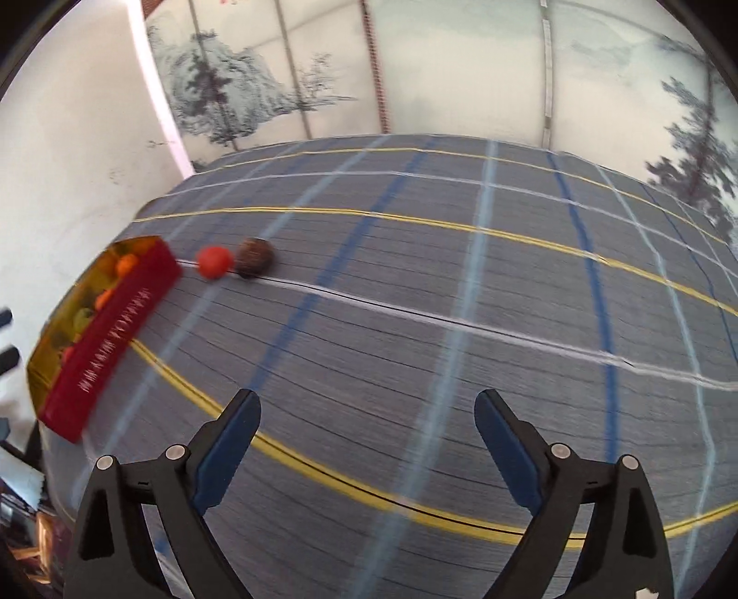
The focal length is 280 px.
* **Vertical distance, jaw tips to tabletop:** 0.7 in
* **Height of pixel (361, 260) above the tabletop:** 0.0 in
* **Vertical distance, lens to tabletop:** 5.4 in
